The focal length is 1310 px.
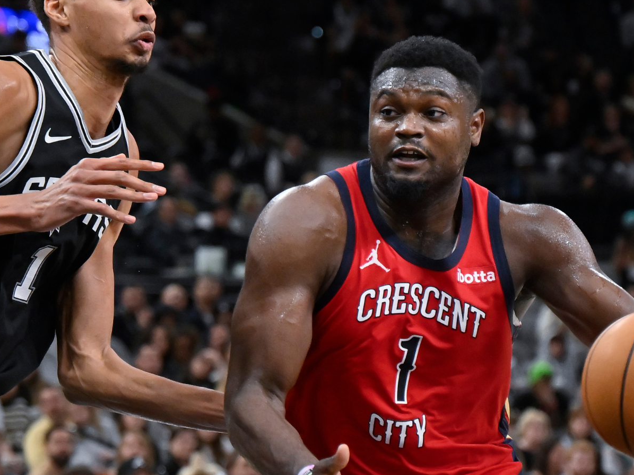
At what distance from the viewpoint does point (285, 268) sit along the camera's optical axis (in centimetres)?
362

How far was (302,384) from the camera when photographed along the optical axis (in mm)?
3815

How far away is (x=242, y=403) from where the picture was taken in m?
3.53

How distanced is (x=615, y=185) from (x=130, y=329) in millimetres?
7348

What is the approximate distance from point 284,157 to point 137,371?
11852 millimetres

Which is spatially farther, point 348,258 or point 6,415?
point 6,415

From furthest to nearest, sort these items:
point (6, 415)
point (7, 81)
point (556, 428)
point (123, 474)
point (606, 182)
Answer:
point (606, 182)
point (556, 428)
point (6, 415)
point (123, 474)
point (7, 81)

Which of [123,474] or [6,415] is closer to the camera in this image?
[123,474]

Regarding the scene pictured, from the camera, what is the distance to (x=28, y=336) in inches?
155

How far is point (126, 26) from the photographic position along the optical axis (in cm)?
397

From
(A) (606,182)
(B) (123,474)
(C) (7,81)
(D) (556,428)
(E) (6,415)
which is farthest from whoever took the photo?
(A) (606,182)

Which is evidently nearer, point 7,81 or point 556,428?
point 7,81

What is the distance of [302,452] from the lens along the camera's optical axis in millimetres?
3318

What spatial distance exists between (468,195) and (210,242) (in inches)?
377

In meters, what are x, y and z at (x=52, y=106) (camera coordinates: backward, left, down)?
(-3.80, 0.77, -0.38)

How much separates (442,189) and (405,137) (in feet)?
0.71

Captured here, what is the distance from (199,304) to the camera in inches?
490

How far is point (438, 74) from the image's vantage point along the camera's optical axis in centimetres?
377

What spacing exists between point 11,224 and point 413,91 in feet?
3.89

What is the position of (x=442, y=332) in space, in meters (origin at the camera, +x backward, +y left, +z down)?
(-3.74, -0.36, 0.27)

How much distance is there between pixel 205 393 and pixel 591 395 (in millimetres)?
1176

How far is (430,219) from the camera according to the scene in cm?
388

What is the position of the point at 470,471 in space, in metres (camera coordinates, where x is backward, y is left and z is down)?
(-3.78, -0.44, 0.67)
